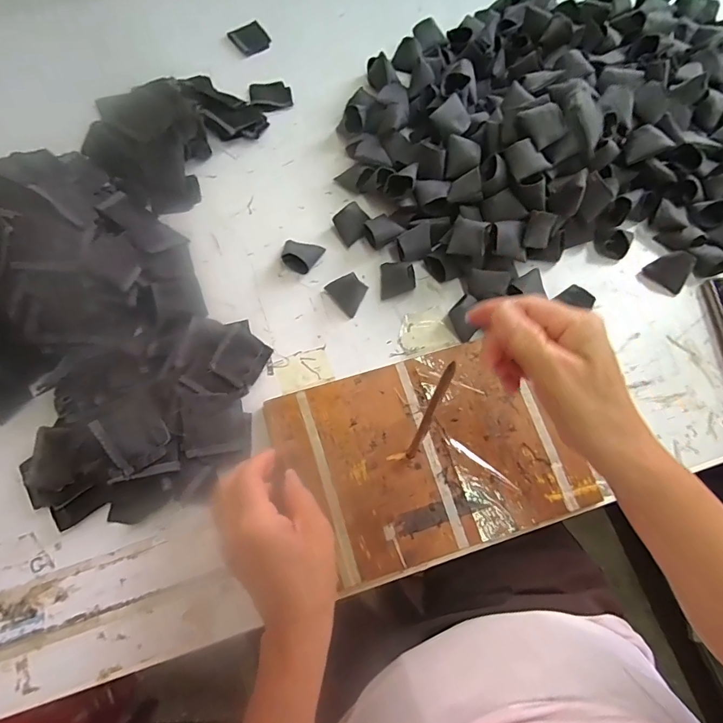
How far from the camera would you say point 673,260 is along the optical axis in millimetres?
461

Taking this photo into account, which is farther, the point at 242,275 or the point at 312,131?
the point at 312,131

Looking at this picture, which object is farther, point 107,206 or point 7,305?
point 107,206

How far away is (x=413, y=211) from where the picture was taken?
471mm

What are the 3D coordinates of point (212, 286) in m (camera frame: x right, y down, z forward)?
(-0.163, -0.082, 0.472)

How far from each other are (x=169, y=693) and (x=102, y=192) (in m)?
1.11

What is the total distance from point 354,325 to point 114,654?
0.36 m

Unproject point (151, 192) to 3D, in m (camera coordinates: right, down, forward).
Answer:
(-0.247, -0.199, 0.508)

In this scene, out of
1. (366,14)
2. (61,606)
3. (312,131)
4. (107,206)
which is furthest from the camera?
(366,14)

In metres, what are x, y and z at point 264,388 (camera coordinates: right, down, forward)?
(-0.097, 0.027, 0.432)

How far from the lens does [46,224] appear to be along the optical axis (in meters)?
0.40

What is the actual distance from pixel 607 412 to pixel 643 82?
47.4cm

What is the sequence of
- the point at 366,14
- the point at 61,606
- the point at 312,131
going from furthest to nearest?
the point at 366,14 → the point at 312,131 → the point at 61,606

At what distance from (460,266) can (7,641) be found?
0.53 metres

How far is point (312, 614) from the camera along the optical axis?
279 millimetres

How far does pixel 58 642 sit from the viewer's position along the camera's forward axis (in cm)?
35.9

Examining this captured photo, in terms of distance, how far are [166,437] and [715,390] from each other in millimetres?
526

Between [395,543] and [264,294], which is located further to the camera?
[264,294]

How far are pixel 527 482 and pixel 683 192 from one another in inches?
15.16

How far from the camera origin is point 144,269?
44.9cm

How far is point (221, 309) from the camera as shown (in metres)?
0.46

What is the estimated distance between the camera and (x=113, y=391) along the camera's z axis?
1.317 feet

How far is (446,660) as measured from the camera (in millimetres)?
342
